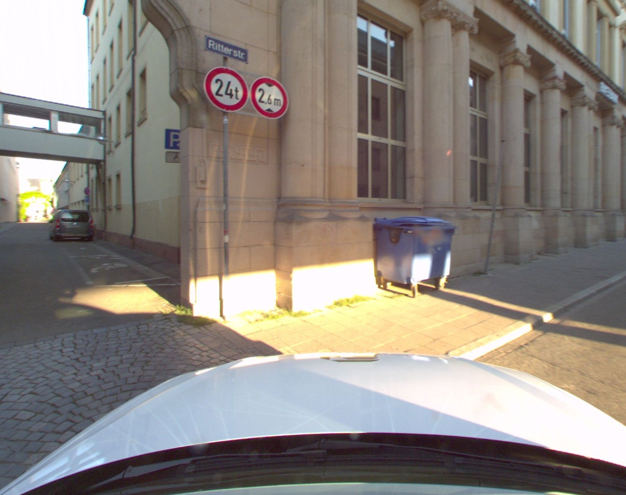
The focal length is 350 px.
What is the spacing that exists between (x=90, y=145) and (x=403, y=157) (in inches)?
750

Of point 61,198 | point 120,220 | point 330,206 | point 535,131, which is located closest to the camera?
point 330,206

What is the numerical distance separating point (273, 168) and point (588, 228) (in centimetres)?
1351

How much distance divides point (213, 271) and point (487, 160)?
8.46m

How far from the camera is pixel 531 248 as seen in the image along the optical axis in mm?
9857

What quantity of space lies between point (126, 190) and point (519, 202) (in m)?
15.2

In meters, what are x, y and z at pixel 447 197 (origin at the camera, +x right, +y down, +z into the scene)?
(2.97, -1.09, 7.51)

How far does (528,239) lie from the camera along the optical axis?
9744 mm

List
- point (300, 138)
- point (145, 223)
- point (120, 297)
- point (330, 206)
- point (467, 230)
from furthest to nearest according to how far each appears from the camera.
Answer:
point (145, 223)
point (467, 230)
point (120, 297)
point (330, 206)
point (300, 138)

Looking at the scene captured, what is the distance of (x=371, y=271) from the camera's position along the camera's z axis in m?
6.12

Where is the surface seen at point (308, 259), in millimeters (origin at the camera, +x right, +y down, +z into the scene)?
(-51, 162, 5312)

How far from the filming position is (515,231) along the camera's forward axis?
9497 millimetres

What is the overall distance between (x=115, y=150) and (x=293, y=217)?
1569 cm

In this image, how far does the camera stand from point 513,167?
9.50m

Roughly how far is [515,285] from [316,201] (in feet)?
15.3

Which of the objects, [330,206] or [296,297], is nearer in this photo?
[296,297]

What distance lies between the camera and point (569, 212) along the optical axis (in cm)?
1298

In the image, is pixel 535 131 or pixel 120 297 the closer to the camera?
pixel 120 297

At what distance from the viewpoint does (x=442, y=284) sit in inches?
269

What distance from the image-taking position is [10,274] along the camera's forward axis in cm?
878

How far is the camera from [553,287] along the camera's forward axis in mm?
6905

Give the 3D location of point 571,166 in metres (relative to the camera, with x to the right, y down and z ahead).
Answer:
(10.32, -3.15, 13.04)
